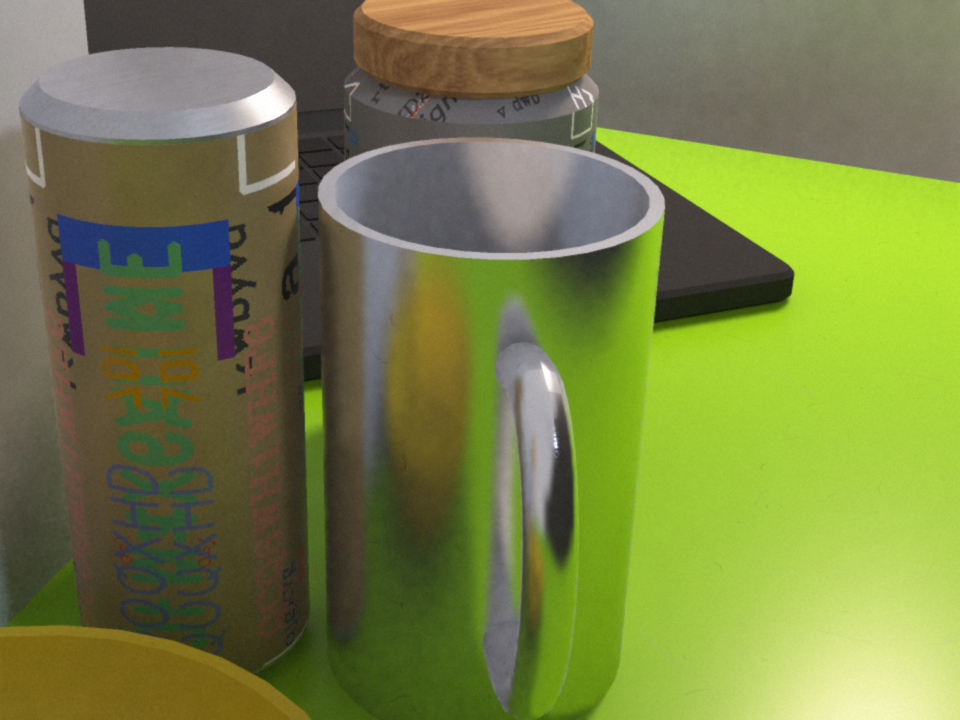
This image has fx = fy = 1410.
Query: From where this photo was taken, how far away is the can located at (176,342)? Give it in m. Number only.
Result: 0.273
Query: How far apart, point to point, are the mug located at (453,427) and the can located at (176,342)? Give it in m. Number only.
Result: 0.056
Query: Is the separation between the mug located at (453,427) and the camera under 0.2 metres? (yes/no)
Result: no
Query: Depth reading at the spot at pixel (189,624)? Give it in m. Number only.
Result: 0.303
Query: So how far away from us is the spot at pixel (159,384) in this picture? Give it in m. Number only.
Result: 0.276
